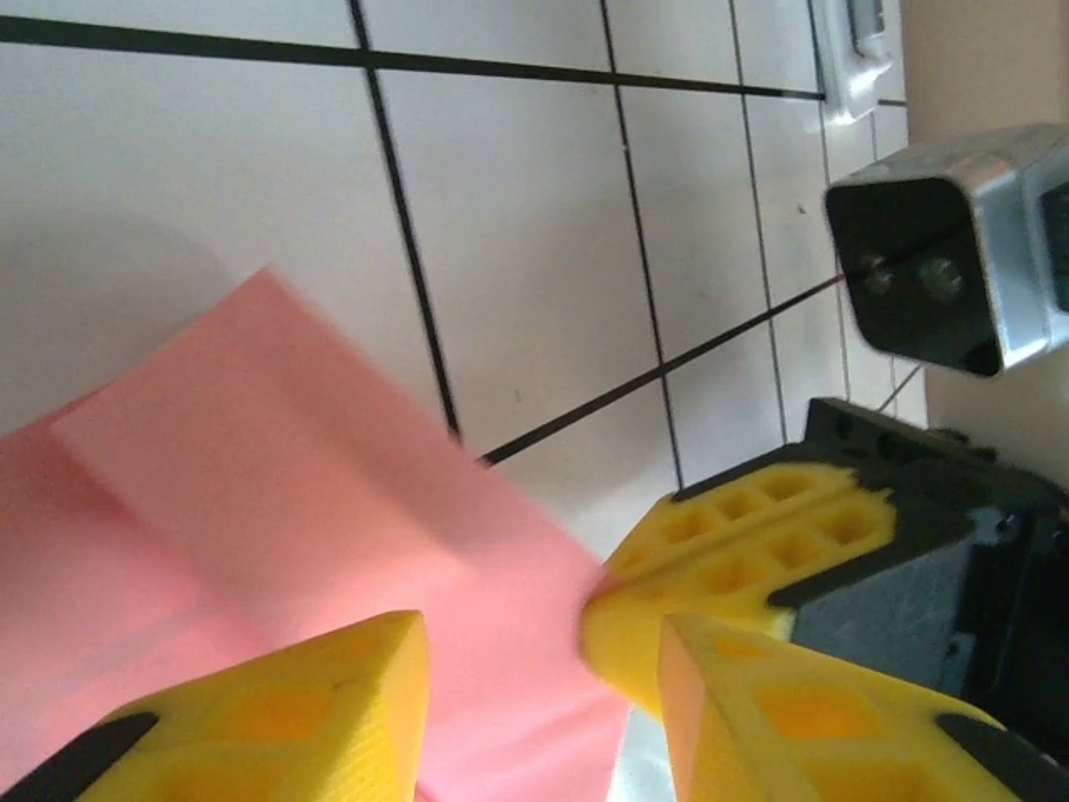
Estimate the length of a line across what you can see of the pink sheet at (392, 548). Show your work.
Real size ≈ 9.5 cm
Edge pixels: (55, 460), (584, 598)
Apparent size = √((584 − 55)² + (598 − 460)²) = 547 px
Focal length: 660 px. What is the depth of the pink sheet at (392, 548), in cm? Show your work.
Depth = focal length × real size / apparent size = 660 × 9.5 / 547 = 11.5 cm
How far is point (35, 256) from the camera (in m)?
0.104
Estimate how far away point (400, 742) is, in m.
0.078
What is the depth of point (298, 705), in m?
0.072
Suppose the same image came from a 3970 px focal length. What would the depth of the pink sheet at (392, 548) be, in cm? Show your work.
Depth = focal length × real size / apparent size = 3970 × 9.5 / 547 = 68.9 cm
